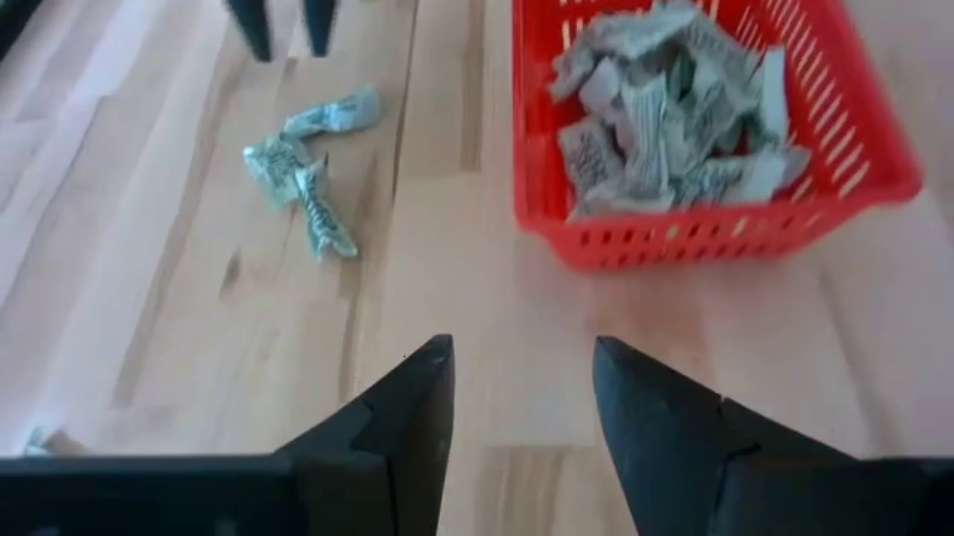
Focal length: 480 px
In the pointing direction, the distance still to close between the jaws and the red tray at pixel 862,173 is 5.6 cm.
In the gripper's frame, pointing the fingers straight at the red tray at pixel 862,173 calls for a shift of 10.9 cm right and 3.4 cm up.
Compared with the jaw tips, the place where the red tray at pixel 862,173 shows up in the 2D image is higher.
